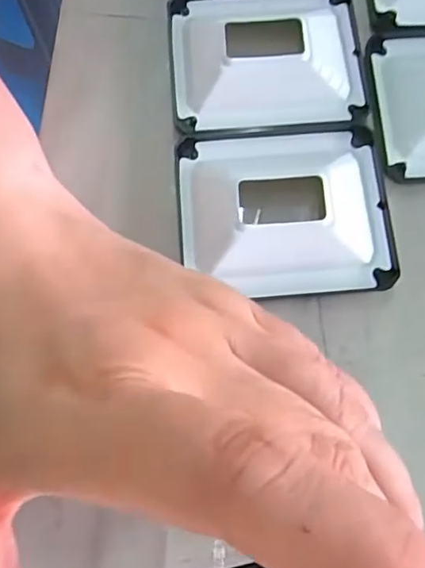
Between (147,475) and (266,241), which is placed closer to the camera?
(147,475)

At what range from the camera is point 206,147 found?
8.81 inches

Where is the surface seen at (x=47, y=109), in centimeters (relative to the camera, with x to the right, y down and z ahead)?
(-7.2, -7.7, 24.3)

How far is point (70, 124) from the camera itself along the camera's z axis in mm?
247

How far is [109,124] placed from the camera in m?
0.25

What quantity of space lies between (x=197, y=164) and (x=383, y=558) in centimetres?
16.7

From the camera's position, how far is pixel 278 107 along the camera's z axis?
0.22 meters

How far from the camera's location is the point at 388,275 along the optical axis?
21.0 cm

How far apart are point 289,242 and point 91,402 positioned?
0.378 feet

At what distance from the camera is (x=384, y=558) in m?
0.08

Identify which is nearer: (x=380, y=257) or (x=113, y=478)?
(x=113, y=478)

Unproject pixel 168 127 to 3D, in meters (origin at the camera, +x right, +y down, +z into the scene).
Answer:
(-0.020, -0.072, 0.255)

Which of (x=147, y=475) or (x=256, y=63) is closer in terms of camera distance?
(x=147, y=475)

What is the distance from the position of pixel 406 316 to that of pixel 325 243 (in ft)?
0.13

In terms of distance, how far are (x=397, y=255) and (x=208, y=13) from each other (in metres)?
0.13

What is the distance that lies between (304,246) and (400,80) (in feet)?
0.28

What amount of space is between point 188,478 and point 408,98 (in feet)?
0.61

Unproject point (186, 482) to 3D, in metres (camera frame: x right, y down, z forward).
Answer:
(-0.004, 0.031, 0.092)

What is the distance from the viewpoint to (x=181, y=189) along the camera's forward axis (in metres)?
0.23

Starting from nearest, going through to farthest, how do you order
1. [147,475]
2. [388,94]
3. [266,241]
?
[147,475] < [266,241] < [388,94]

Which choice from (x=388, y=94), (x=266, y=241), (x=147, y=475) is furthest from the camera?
(x=388, y=94)

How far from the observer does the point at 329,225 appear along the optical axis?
0.663 feet

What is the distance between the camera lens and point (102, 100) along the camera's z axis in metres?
0.25
